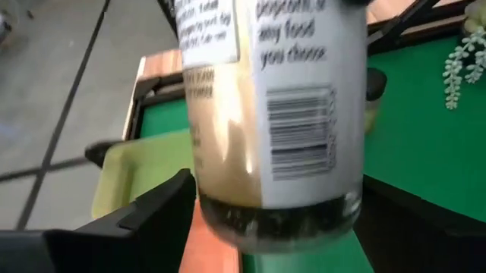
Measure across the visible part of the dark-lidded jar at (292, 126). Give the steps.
True span ≈ 5.3 cm
Opposite edges: (190, 126), (363, 126)
Span in pixels = 363 - 190 = 173 px
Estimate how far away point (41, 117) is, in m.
2.055
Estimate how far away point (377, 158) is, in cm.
36.8
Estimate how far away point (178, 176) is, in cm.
9.6
